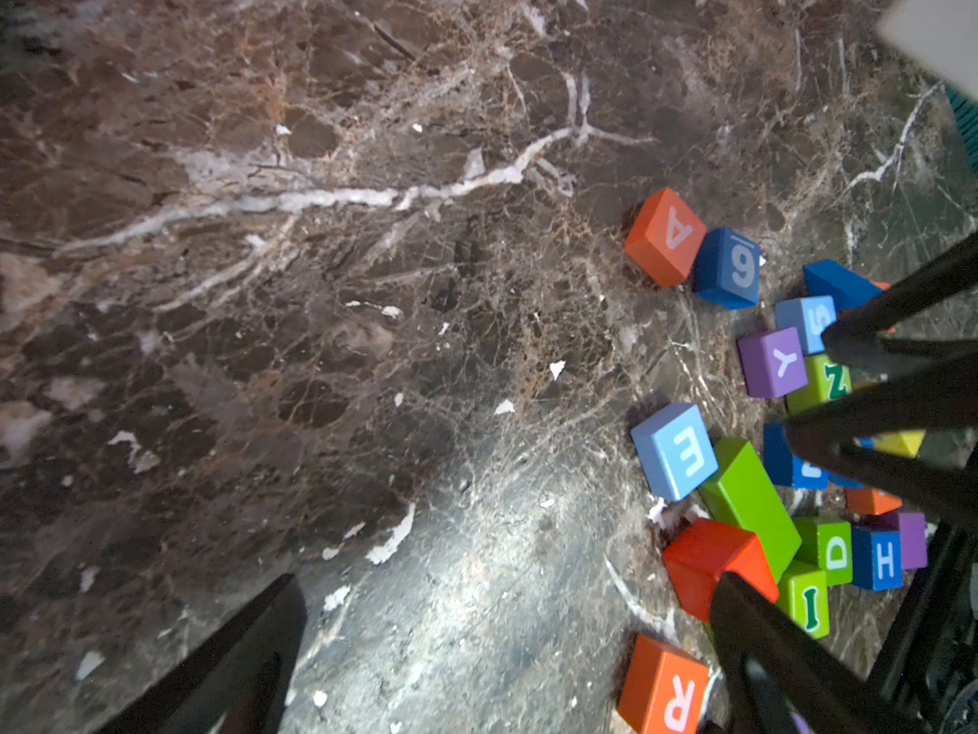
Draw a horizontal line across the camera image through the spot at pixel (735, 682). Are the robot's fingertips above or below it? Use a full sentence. The robot's fingertips appear above the spot at pixel (735, 682) in the camera image.
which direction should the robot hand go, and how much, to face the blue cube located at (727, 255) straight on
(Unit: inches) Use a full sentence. The gripper is lined up with the blue cube located at (727, 255) once it moves 4.2 inches right and 1.5 inches up.
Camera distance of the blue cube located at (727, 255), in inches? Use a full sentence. The blue cube located at (727, 255) is at a depth of 7.9 inches.
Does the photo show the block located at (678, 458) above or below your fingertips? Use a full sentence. The block located at (678, 458) appears above the fingertips in the photo.
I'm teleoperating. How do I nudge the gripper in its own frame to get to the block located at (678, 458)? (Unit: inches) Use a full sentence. Measured from the fingertips in the gripper's frame, the block located at (678, 458) lies 2.9 inches right, 1.1 inches down and 3.0 inches forward.
